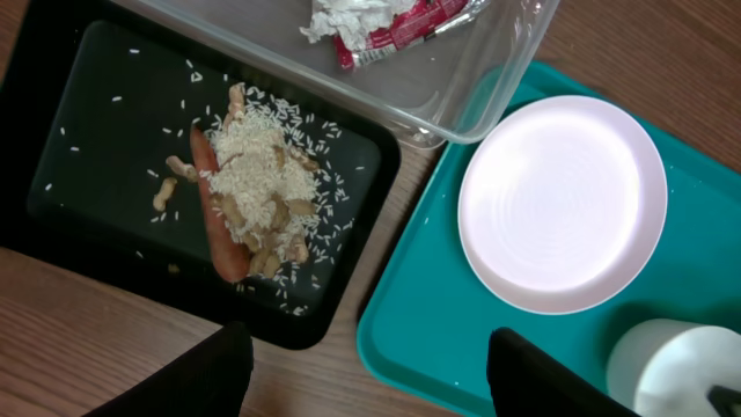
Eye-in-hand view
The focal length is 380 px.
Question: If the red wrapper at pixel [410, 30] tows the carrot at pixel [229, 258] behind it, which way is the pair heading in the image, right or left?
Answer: right

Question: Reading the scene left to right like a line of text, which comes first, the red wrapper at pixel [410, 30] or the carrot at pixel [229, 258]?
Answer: the carrot

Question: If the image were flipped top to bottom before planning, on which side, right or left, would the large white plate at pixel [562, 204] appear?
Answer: right

